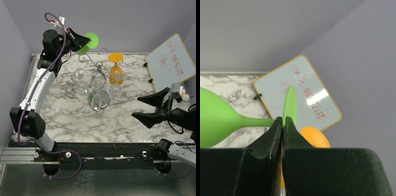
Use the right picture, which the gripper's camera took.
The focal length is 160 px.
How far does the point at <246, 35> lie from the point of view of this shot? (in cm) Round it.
53 centimeters

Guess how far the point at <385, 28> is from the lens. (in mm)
671 millimeters

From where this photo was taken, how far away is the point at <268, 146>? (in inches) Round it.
3 inches

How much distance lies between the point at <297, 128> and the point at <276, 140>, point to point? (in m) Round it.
0.63 meters

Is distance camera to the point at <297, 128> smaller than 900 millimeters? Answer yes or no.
yes

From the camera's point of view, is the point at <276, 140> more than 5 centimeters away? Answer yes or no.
yes

